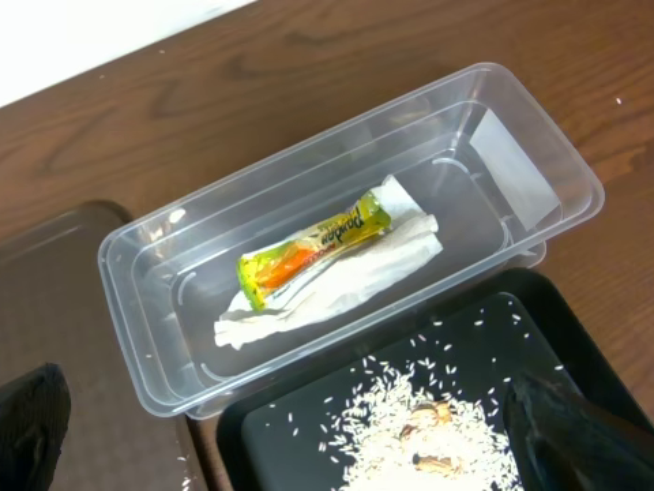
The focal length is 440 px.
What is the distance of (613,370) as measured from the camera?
0.36 metres

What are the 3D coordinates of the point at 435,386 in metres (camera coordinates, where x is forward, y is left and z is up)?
(0.353, -0.083, -0.109)

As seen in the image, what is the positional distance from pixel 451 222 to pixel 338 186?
0.10 metres

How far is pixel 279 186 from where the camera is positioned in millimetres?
343

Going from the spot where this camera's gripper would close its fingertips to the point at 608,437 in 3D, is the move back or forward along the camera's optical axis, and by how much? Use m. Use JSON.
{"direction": "back", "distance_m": 0.023}

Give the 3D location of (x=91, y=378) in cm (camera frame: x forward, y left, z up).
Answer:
(36.1, 20.2, -11.5)

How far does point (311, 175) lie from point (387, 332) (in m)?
0.14

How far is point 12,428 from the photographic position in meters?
0.07

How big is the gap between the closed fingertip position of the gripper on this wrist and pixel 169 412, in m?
0.20

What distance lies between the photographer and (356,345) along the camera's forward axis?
1.180 ft

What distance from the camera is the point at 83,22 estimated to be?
1.395ft

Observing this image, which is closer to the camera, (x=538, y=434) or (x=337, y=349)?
(x=538, y=434)

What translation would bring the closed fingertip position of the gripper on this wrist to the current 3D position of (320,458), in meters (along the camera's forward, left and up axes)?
(0.243, -0.005, -0.128)

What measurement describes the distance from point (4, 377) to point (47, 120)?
27.1 cm

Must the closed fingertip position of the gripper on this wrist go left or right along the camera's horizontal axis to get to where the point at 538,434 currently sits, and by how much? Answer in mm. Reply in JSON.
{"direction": "right", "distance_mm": 50}

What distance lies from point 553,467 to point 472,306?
11.60 inches

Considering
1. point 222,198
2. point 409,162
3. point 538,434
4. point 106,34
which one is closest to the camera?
point 538,434

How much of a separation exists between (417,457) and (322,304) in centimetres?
13.2

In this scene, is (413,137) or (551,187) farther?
(413,137)

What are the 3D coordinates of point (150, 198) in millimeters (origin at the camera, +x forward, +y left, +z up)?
(418, 173, 46)

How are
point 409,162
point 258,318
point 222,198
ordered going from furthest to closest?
1. point 409,162
2. point 258,318
3. point 222,198

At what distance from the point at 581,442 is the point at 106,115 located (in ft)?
1.64

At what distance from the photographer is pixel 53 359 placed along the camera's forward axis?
1.205ft

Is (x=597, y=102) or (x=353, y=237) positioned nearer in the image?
(x=353, y=237)

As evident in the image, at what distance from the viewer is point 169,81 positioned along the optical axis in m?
0.46

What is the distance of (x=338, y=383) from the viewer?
354 mm

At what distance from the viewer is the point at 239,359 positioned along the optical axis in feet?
1.18
